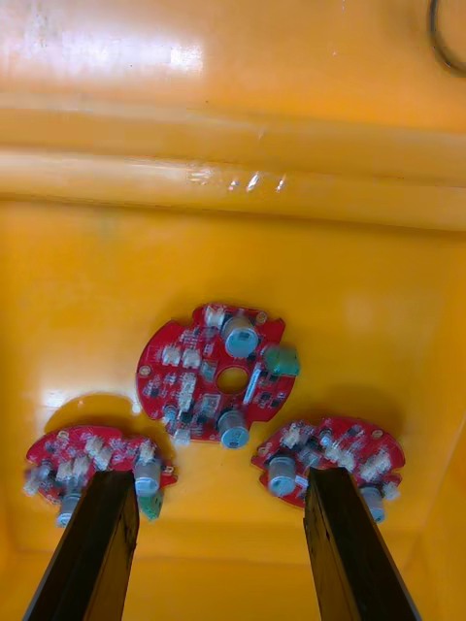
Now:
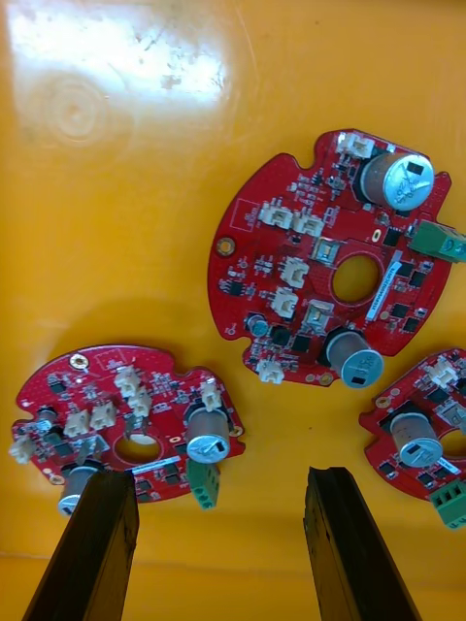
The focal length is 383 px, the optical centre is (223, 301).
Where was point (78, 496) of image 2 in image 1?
[68, 514]
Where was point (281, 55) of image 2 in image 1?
[169, 261]
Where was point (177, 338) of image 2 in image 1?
[125, 415]
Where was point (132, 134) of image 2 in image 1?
[84, 305]
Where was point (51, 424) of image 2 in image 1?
[49, 470]
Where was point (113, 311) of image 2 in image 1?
[83, 401]
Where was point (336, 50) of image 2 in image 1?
[202, 257]
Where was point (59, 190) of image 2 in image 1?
[43, 336]
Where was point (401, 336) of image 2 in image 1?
[270, 410]
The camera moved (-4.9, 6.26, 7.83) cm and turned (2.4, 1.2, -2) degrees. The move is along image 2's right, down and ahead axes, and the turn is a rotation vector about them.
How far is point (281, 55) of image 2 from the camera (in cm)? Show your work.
In image 1: (169, 261)
Lens distortion: small
Without the rotation = (169, 261) rotated by (-2.4, -1.2, 2) degrees = (162, 275)
Shift in y = 275 - 55 = 220 px
Pixels from centre = 275 - 301 = -26 px
Depth = (focal length * move down - pixels from centre * move ahead) / shift = (383 * 6.26 - (-26) * 7.83) / 220 = (2397.58 - (-203.58)) / 220 = 2601.16 / 220 = 11.8 cm
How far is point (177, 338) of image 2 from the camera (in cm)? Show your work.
In image 1: (125, 415)
Lens distortion: small
Without the rotation = (125, 415) rotated by (-2.4, -1.2, 2) degrees = (111, 430)
Shift in y = 430 - 338 = 92 px
Pixels from centre = 430 - 301 = 129 px
Depth = (focal length * move down - pixels from centre * move ahead) / shift = (383 * 6.26 - 129 * 7.83) / 92 = (2397.58 - 1010.07) / 92 = 1387.51 / 92 = 15.1 cm
